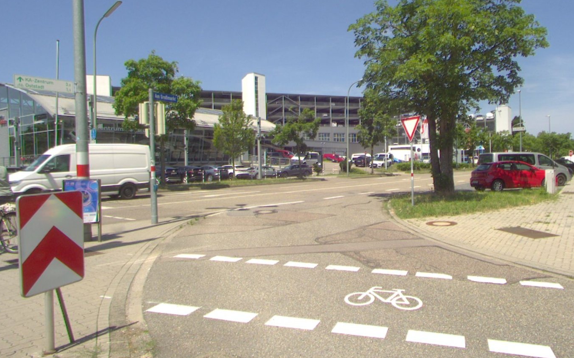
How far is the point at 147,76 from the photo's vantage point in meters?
24.8

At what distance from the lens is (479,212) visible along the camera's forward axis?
1185cm

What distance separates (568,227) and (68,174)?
18.4 meters

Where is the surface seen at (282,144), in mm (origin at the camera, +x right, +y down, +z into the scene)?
(-303, -2765, 34287)

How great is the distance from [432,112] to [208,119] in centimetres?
4937

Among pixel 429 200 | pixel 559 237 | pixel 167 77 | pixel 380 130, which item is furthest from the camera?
pixel 380 130

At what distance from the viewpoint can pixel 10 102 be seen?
50243 millimetres

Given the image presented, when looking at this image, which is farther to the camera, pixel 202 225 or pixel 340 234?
pixel 202 225

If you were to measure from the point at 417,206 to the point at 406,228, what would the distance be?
124 inches

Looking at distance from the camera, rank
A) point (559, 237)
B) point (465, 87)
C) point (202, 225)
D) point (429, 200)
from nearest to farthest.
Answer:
point (559, 237) < point (202, 225) < point (465, 87) < point (429, 200)

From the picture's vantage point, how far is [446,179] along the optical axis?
1466 cm

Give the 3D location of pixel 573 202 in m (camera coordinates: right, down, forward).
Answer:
(9.65, 0.78, 13.16)

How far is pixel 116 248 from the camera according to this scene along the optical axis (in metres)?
8.20

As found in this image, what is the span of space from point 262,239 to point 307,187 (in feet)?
62.4

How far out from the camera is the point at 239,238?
29.9ft

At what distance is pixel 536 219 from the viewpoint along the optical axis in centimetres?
999

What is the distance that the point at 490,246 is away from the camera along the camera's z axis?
761cm

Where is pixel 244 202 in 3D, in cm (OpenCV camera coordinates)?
(-174, 94, 1769)

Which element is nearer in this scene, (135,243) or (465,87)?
(135,243)

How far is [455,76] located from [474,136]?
189 feet

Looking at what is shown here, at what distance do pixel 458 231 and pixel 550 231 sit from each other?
191 cm

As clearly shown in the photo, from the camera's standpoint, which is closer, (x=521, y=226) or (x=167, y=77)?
(x=521, y=226)

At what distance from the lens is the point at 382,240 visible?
8.60 meters
